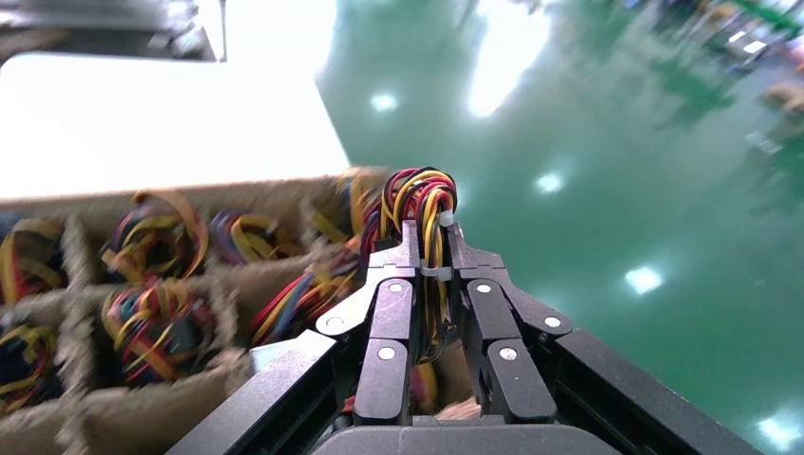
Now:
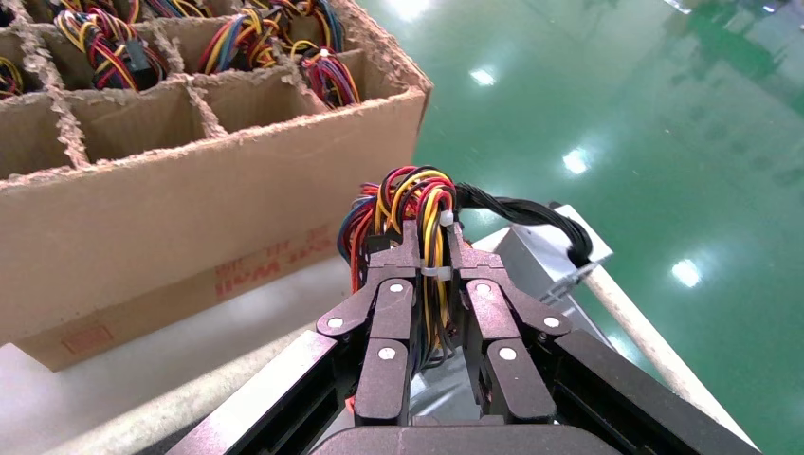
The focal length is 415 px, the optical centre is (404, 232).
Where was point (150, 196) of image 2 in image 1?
out of view
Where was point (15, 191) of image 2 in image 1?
out of view
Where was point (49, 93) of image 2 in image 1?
[63, 410]
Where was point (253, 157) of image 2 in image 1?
out of view
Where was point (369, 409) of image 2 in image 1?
on the gripper
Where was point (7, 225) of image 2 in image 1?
out of view
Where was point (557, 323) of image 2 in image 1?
on the gripper
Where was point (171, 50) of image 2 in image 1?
[223, 312]
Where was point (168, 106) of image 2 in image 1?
[204, 395]
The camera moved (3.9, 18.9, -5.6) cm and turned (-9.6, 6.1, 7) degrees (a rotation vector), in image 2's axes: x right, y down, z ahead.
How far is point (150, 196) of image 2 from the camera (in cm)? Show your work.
In image 1: out of view, so can't triangulate
Depth by eye ~ 28.5 cm
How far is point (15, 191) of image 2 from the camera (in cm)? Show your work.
In image 1: out of view, so can't triangulate
Depth by eye ~ 23.3 cm
